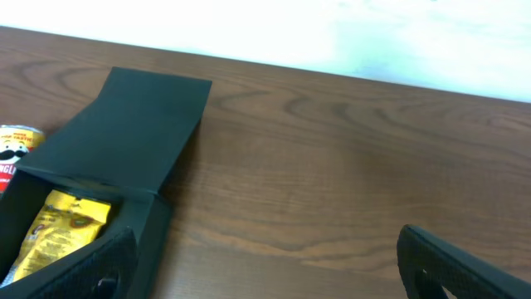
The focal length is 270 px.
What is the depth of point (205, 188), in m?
0.43
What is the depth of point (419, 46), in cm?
46.5
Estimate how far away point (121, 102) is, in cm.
49.2
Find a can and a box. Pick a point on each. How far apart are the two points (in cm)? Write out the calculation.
Can: at (21, 137), depth ≈ 39.5 cm
Box: at (105, 159), depth ≈ 38.3 cm
Gap across the image ≈ 13.7 cm
Depth gap = 39.5 - 38.3 = 1.2 cm
Total distance = sqrt(gap across the image^2 + depth gap^2) = sqrt(13.7^2 + 1.2^2) = 13.8 cm
